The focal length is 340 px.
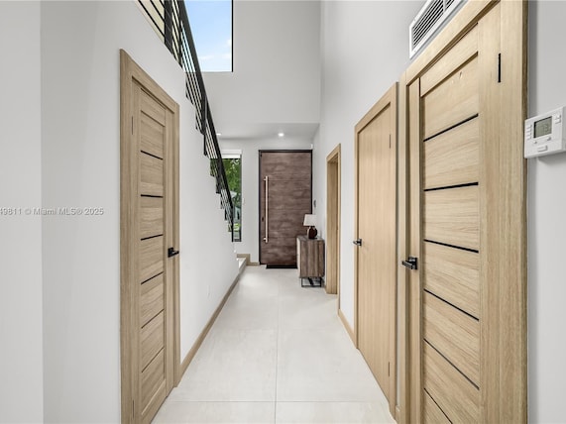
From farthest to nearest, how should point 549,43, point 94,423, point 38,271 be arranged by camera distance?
1. point 94,423
2. point 38,271
3. point 549,43

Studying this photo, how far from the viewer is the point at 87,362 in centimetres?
136

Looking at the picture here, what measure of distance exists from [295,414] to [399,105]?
75.3 inches

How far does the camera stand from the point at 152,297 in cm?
203

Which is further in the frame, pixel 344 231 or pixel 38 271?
pixel 344 231

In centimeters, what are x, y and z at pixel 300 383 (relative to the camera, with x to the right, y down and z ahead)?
(13, 120, 238)

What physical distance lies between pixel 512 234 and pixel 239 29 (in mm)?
5914

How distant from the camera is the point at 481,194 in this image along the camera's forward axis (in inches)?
44.1

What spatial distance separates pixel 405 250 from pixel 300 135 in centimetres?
494

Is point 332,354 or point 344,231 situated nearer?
point 332,354

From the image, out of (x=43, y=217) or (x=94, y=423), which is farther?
(x=94, y=423)

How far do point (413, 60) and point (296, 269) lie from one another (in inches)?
209

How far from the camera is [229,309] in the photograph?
4104mm

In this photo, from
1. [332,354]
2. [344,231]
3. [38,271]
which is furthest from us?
[344,231]

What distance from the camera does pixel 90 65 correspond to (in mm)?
1399

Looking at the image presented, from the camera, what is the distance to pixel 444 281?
1440mm

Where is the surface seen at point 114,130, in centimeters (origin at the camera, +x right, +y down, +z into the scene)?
(-77, -38, 159)

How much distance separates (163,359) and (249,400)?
2.00 ft

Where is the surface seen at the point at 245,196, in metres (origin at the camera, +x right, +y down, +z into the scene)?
(-0.77, -0.31, 7.00)

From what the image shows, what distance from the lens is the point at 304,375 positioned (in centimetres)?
250

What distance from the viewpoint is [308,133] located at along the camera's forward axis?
6304mm

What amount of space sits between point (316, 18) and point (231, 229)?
3.81m

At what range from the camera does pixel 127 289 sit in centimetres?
165
